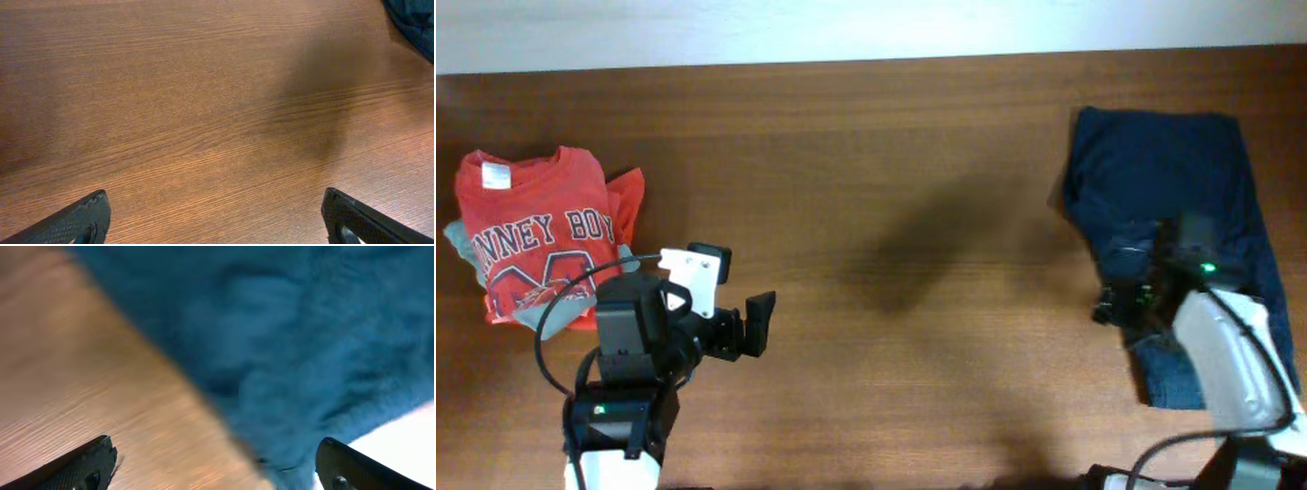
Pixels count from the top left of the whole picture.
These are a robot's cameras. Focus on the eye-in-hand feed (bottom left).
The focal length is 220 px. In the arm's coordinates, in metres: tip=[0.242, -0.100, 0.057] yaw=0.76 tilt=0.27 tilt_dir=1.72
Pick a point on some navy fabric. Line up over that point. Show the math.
Navy fabric: pixel (272, 334)
Spot straight below the gripper: (200, 394)
Offset right in the picture ≈ 0.053 m
Offset up in the picture ≈ 0.044 m
Picture right, in the arm's axes = (cos(yaw), sin(yaw)) = (cos(0.76), sin(0.76)) = (0.725, 0.689)
Picture up, in the arm's axes = (-sin(yaw), cos(yaw)) = (-0.689, 0.725)
Move = offset right × picture right + offset up × picture up = 0.053 × (0.725, 0.689) + 0.044 × (-0.689, 0.725) = (0.008, 0.068) m
Target = tip + move = (0.242, -0.100) + (0.008, 0.068) = (0.250, -0.032) m
Length of the move = √(0.008² + 0.068²) = 0.068 m
Lined up already (within 0.02 m)? 0.068 ≥ 0.02, so no
